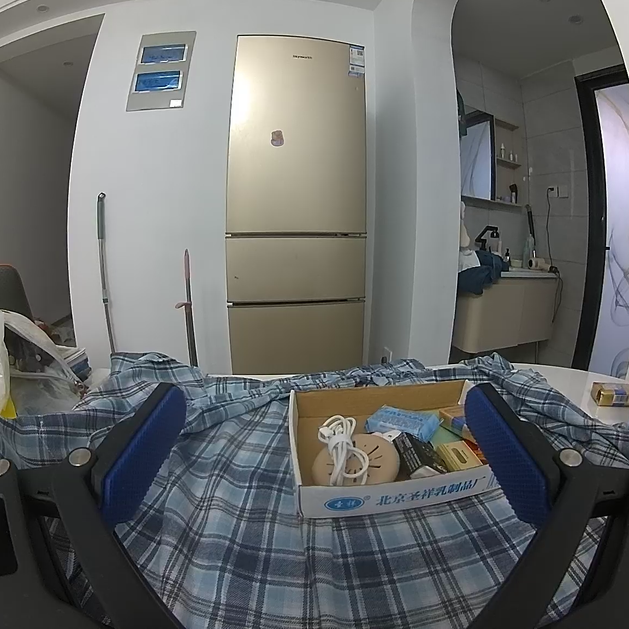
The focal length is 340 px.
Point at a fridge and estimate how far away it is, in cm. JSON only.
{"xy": [297, 119], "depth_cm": 113.3}
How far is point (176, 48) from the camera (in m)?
1.364
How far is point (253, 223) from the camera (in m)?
1.158
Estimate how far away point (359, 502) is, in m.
0.230
